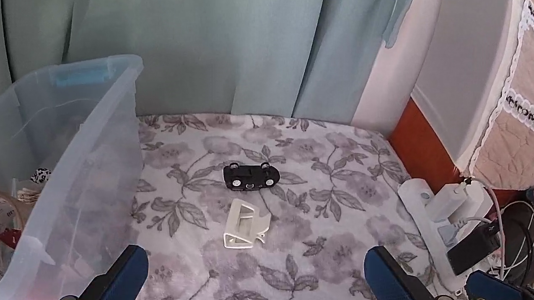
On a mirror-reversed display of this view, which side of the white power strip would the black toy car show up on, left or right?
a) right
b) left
a) right
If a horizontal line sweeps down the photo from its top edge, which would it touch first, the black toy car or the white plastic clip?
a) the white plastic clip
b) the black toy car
b) the black toy car
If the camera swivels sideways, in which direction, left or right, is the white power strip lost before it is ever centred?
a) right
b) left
b) left
